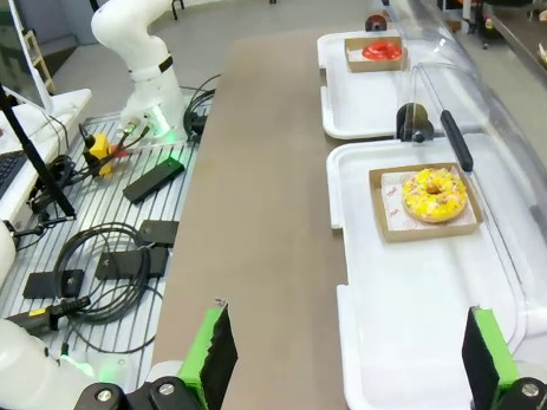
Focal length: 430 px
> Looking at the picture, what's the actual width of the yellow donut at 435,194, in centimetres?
9.2
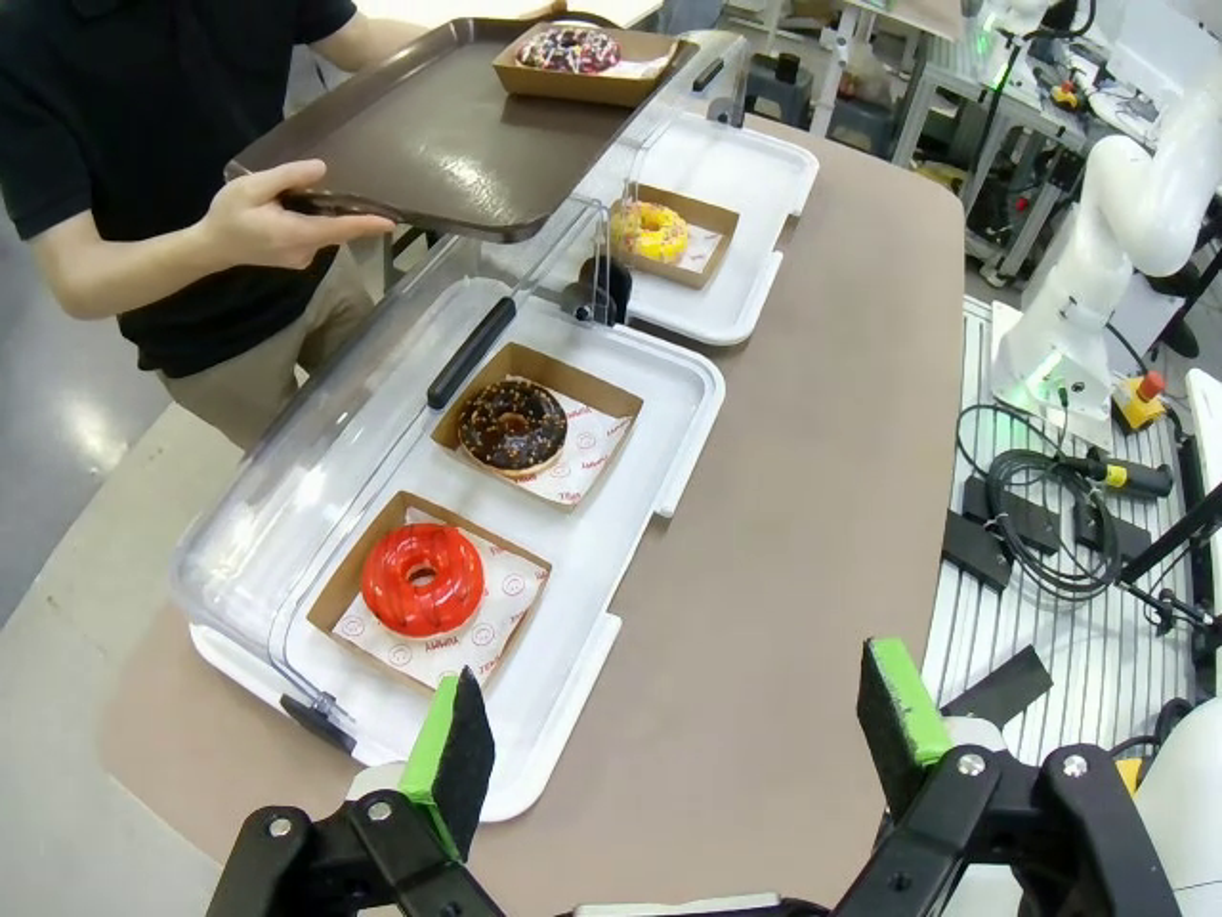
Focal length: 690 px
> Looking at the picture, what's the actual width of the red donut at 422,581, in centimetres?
8.9
